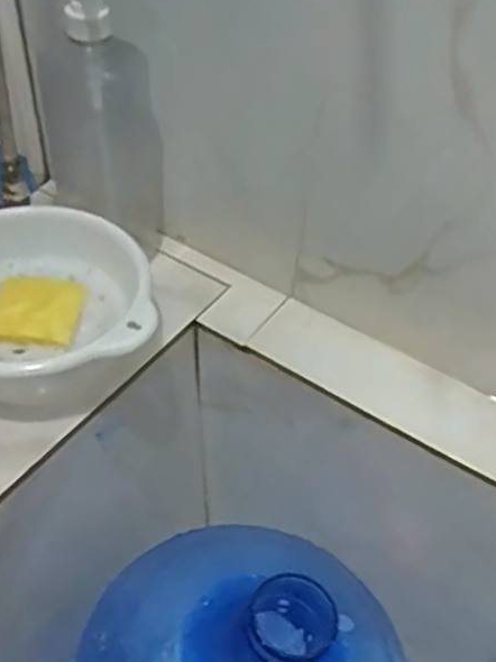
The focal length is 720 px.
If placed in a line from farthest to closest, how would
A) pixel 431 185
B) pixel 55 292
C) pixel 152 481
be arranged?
pixel 152 481 → pixel 55 292 → pixel 431 185

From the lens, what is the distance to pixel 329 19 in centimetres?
58.3

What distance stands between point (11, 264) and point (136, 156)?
6.08 inches

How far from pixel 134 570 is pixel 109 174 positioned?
370 millimetres

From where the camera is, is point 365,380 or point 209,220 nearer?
point 365,380

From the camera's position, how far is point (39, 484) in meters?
0.58

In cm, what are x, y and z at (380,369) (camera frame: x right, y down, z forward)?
(12.5, 3.7, 67.9)

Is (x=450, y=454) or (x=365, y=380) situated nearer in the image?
(x=450, y=454)

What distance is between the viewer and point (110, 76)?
2.065 feet

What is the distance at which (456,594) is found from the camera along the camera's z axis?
802mm

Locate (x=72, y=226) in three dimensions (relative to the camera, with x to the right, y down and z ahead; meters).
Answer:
(-0.159, -0.093, 0.664)

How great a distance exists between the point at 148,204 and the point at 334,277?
0.20m

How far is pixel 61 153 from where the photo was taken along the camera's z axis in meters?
0.84

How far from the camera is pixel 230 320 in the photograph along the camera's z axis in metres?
0.71

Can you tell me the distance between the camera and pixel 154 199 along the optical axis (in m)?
0.73

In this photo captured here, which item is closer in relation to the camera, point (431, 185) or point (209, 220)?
point (431, 185)

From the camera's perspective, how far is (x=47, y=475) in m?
0.59

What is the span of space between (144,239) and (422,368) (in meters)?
0.31

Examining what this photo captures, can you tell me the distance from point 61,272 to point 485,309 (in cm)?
38.9

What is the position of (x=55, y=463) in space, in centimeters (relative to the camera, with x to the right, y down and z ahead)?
(-16.3, 11.3, 59.8)

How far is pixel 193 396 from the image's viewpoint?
29.54 inches

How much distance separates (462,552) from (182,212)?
18.95 inches

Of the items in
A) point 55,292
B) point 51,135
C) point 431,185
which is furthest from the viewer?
point 51,135
